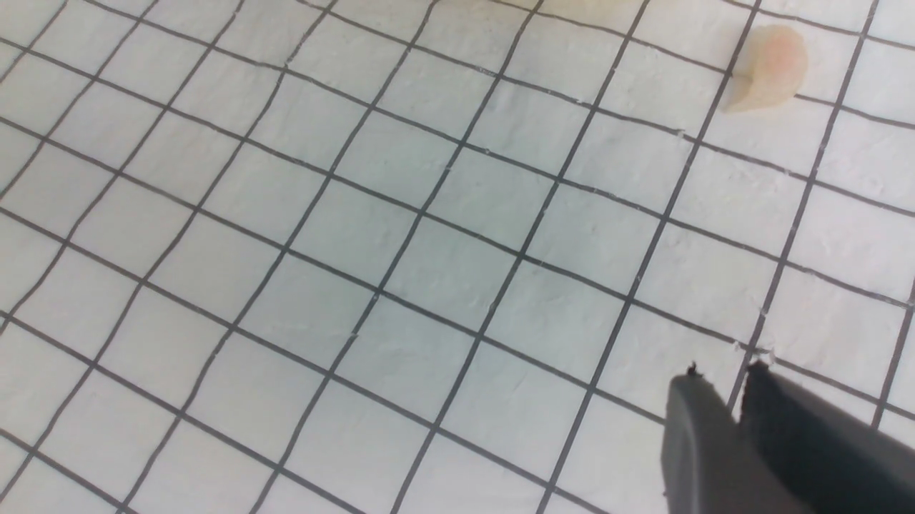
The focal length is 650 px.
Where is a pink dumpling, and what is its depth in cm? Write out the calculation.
Pixel: (773, 65)
Endpoints: (736, 63), (802, 83)
Apparent span = sqrt((802 - 736)^2 + (83 - 63)^2) = 69 px
Physical span: about 3.0 cm
Distance = focal length * physical span / apparent span = 650 * 3.0 / 69 = 28.3 cm
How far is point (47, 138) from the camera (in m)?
0.33
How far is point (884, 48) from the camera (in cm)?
30.0
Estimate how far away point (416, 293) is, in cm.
27.6
